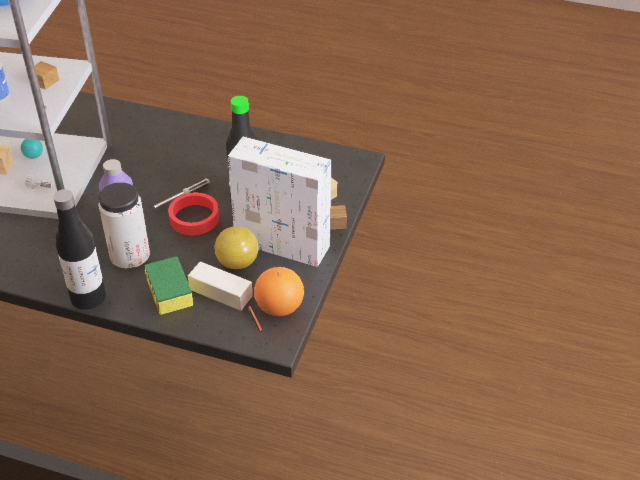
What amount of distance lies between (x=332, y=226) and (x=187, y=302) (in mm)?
315

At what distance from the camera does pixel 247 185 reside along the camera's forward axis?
62.19 inches

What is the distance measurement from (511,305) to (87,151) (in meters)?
1.390

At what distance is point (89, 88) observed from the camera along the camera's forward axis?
11.480 ft

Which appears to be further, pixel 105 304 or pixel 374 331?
pixel 374 331

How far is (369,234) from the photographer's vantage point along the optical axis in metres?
2.931

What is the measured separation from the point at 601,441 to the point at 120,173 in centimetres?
145.5

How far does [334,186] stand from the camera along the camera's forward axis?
5.782 feet

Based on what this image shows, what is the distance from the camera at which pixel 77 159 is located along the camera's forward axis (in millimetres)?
1838

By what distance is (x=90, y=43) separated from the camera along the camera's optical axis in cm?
172.4

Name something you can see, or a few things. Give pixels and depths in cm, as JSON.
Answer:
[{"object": "cube", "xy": [338, 217], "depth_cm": 169.8}, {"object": "bottle", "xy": [77, 255], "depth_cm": 148.5}]

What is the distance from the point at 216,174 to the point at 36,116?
367mm

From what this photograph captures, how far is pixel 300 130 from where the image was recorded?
130.63 inches

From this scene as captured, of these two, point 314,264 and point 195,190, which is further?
point 195,190

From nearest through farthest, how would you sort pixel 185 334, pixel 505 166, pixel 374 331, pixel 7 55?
pixel 185 334
pixel 7 55
pixel 374 331
pixel 505 166

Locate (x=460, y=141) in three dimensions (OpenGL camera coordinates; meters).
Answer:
(0.497, 0.349, -3.276)

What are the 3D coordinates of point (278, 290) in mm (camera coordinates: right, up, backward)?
(-68, -82, -1512)

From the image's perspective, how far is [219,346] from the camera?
151.6cm
